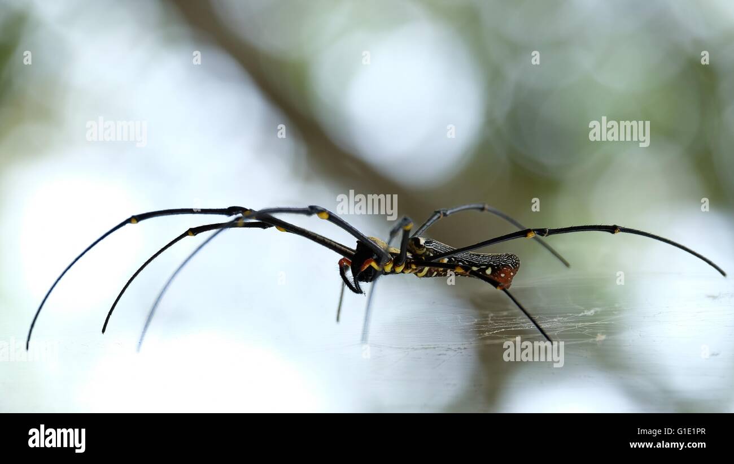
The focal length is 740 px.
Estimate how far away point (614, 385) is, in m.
0.139
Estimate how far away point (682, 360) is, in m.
0.141
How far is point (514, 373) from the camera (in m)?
0.141
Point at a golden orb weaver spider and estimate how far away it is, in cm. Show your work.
Position in the image: (370, 250)
Endpoints: (51, 285), (709, 260)
Apparent span = √((709 − 51)² + (285 − 260)²) = 658 px
Physical span ≈ 14.0 cm
Depth = focal length × physical span / apparent span = 740 × 14.0 / 658 = 15.7 cm
